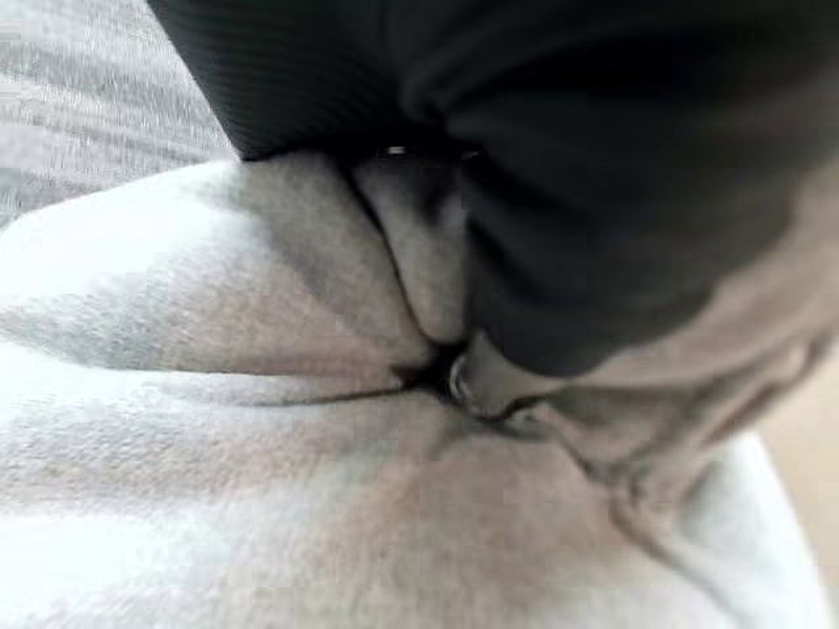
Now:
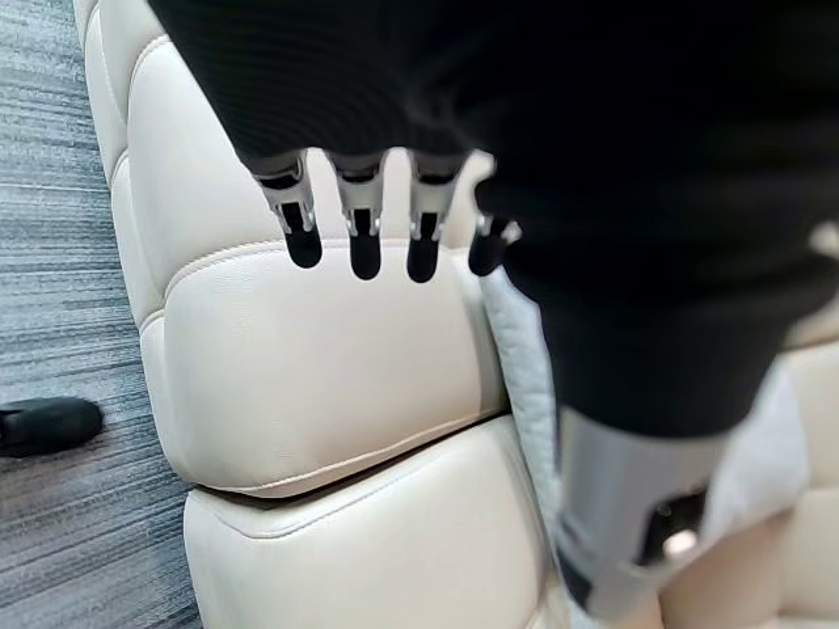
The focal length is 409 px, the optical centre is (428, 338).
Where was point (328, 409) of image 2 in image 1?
out of view
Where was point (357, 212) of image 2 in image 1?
moved
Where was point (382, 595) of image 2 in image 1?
out of view
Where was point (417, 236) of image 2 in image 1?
moved
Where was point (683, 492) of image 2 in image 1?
on the gripper
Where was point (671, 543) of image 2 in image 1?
on the gripper
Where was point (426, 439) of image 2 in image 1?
out of view
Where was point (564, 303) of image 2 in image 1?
on the gripper
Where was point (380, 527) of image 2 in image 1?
out of view
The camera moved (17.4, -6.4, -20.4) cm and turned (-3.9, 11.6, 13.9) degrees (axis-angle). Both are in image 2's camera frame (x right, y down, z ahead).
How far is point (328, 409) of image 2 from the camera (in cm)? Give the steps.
In image 1: out of view, so can't triangulate
Depth ≈ 32.8 cm
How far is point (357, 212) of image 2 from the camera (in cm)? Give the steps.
In image 1: it moved, so can't triangulate
Depth ≈ 15.3 cm
